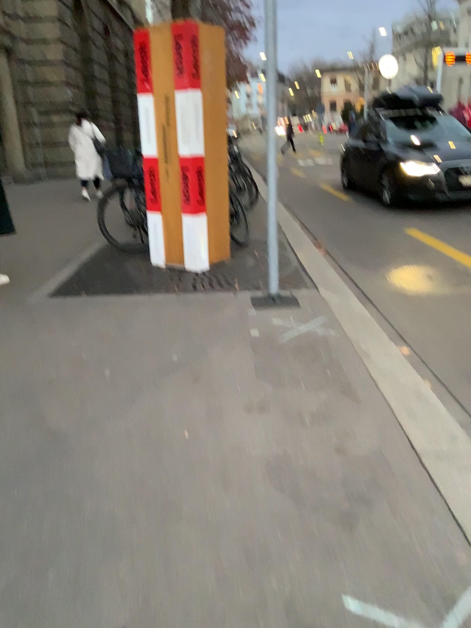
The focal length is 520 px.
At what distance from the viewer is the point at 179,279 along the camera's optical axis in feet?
14.6

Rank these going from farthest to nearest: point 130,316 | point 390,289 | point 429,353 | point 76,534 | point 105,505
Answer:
point 390,289 > point 130,316 > point 429,353 > point 105,505 > point 76,534

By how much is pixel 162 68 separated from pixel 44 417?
3158 millimetres

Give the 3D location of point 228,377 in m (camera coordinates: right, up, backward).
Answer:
(-0.03, -0.36, -2.62)

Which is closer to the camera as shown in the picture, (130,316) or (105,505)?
(105,505)

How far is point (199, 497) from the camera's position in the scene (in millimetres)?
1757

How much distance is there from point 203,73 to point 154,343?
8.38 feet

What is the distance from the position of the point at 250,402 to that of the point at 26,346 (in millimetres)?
1515

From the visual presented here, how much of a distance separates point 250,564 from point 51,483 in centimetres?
79

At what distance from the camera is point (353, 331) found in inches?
128

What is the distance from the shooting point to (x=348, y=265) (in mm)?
4887

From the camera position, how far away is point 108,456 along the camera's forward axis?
199 centimetres

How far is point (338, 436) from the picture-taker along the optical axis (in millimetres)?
2100

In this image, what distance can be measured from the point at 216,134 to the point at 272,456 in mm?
3340

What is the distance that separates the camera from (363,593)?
1386mm

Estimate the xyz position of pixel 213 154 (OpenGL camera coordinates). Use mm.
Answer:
(-186, 1351, -4609)

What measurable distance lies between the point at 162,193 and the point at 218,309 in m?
1.47

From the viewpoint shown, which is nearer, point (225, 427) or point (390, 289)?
point (225, 427)

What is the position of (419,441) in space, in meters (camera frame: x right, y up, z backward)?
(0.74, -0.53, -2.07)

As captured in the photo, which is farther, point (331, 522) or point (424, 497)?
point (424, 497)

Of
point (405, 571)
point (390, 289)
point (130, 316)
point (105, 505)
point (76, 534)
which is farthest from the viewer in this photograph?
point (390, 289)

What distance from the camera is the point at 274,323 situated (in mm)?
3357

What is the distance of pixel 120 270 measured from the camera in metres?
4.79
